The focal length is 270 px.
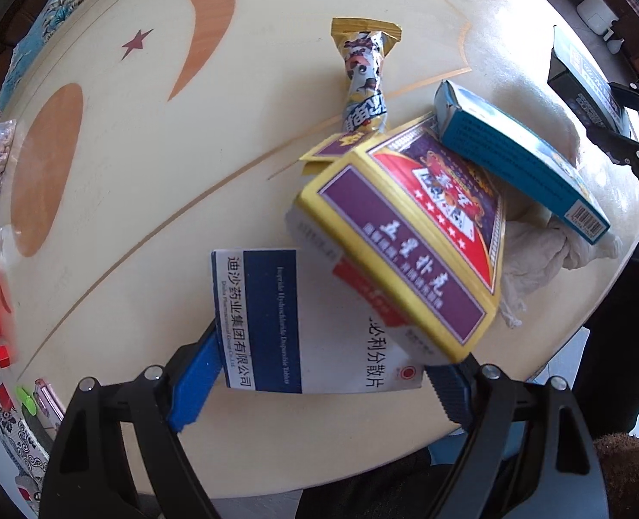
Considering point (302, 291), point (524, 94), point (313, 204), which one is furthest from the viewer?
point (524, 94)

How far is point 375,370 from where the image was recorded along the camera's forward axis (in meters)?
0.09

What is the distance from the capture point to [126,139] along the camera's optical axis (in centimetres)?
13.9

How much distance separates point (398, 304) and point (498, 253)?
0.05 m

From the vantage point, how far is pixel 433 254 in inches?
2.46

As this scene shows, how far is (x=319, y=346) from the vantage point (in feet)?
0.31

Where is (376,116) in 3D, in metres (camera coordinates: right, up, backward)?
(0.023, 0.059, -0.096)

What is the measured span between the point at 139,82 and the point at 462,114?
0.718ft

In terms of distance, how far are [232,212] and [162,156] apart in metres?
0.07

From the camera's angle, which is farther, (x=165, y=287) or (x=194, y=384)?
(x=165, y=287)

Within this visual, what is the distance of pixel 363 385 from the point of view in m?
0.09

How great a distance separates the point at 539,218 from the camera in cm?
12.4

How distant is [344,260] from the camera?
0.208ft

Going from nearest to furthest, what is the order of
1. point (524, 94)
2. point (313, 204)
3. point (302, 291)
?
1. point (313, 204)
2. point (302, 291)
3. point (524, 94)

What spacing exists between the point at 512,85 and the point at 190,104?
0.729 ft

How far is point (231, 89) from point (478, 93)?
156 millimetres

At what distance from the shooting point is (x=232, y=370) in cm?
9.8

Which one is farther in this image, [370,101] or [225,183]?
[225,183]

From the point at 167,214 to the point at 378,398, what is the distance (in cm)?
16.8

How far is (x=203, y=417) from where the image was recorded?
0.15m

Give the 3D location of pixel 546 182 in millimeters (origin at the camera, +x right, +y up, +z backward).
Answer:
(105, 35, -85)

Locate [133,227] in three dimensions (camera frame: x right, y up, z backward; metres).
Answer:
(-0.122, 0.020, -0.143)

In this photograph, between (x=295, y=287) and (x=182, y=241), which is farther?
(x=182, y=241)
